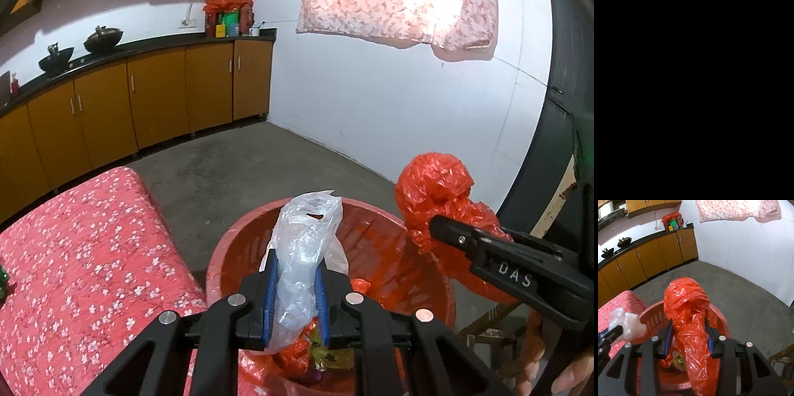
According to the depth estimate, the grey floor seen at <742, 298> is 93.3cm from the camera.
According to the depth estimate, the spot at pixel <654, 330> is 30.5cm from the camera.
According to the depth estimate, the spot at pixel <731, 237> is 99.4cm from the camera.
